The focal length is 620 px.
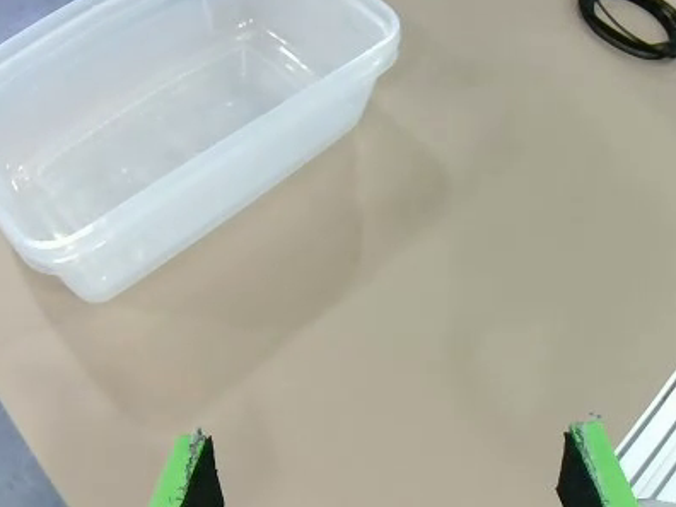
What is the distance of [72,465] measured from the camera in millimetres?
393

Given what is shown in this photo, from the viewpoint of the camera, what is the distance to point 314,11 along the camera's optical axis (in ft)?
1.724

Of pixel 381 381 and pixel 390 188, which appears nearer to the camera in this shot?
pixel 381 381

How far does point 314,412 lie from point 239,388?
0.056 meters

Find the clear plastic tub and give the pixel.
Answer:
(173, 99)

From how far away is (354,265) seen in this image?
0.487 m

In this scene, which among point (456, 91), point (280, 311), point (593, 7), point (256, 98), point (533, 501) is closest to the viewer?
point (533, 501)

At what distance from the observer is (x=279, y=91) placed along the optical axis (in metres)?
0.557

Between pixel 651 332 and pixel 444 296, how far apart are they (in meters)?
0.189

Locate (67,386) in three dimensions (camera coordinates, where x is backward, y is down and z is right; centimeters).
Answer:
(-41.9, 9.5, -20.1)

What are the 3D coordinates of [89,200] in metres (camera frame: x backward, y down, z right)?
(-0.484, -0.045, -0.206)

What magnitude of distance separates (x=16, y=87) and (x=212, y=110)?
0.578 feet

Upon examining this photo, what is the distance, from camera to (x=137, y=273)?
0.454m

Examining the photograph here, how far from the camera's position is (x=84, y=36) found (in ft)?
1.557

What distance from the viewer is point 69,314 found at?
1.465 feet

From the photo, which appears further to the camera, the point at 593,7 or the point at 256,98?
the point at 593,7

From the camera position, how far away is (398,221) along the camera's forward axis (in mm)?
511

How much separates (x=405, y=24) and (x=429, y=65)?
65 mm
